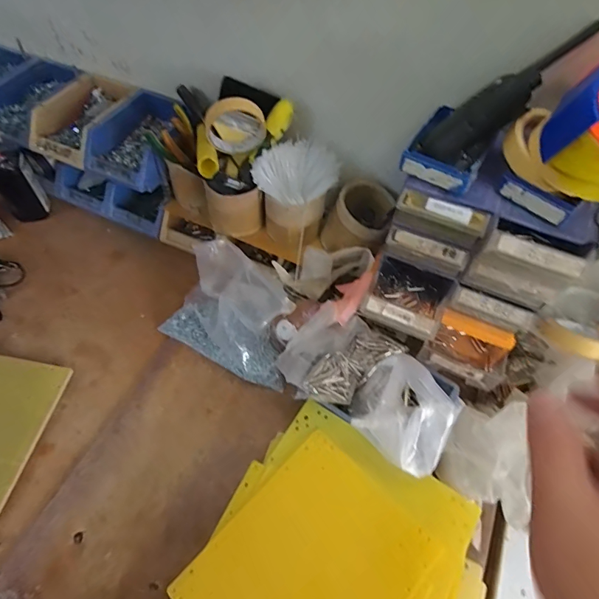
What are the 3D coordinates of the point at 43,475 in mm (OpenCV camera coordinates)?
(-348, 239, 559)

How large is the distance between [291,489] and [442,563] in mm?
187

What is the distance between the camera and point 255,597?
17.99 inches

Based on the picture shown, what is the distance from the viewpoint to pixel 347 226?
0.633m

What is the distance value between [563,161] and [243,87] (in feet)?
1.604

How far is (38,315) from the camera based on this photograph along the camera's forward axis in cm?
70.2

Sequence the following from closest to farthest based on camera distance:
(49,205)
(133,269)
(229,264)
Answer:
(229,264) < (133,269) < (49,205)

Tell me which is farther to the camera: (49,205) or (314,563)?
(49,205)

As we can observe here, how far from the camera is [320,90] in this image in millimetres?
875

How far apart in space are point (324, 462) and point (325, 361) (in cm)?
13.1

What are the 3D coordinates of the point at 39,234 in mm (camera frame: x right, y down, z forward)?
(-500, -125, 790)

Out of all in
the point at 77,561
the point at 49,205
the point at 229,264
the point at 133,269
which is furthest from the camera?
the point at 49,205

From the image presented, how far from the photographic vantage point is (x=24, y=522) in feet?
1.731

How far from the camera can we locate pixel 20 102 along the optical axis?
76.6 centimetres

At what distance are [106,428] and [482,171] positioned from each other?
23.70 inches

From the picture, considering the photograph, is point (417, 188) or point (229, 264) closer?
point (417, 188)

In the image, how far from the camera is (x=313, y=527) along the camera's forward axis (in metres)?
0.492

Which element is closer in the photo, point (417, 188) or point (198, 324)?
point (417, 188)

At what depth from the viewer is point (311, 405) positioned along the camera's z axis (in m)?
0.562

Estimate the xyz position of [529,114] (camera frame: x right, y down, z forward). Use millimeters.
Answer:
(250, -201, 447)

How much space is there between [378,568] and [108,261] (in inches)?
25.37

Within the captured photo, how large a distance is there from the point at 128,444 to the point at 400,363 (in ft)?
1.302

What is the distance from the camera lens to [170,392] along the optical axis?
2.052 ft
